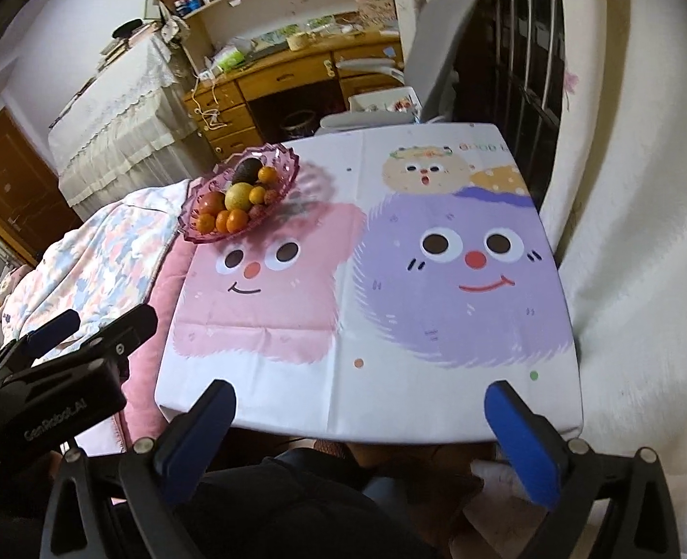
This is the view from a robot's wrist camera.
What's the camera's distance to the spot at pixel (256, 281)? (Unit: cm)
=> About 48.8 cm from the camera.
From this vantage point, how far off is the spot at pixel (447, 110)? (Unit: cm)
=> Depth: 73.4 cm.
farther from camera: the spot at pixel (289, 101) or the spot at pixel (320, 64)?
=> The spot at pixel (289, 101) is further away.
camera to the spot at pixel (178, 118) longer than camera to the spot at pixel (136, 242)? Reply YES or NO.
=> YES.
What depth does the camera see the spot at pixel (155, 275) at? (Unit: cm)
=> About 76.8 cm.
If you stretched a string from the spot at pixel (155, 275) straight to the spot at pixel (136, 242), how long would it be? (Unit: cm)
=> It comes to 26.2 cm.
